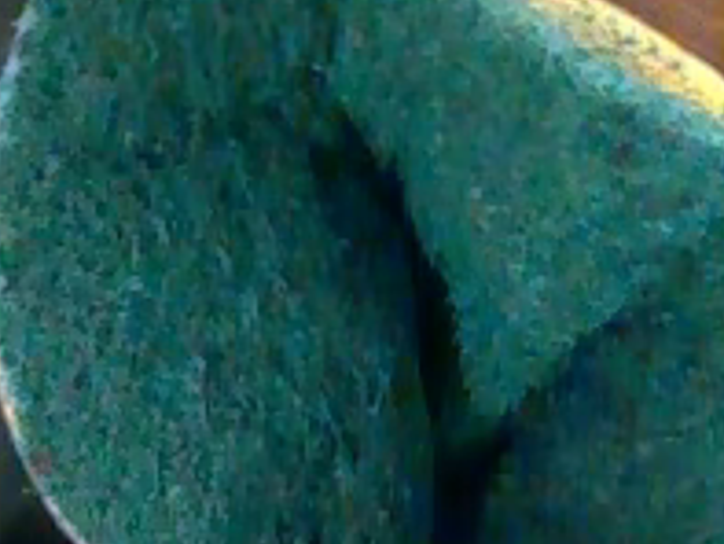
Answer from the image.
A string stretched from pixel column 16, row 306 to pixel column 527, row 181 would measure four centimetres.
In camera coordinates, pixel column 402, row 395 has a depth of eight centimetres.
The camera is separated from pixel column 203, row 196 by eight centimetres.
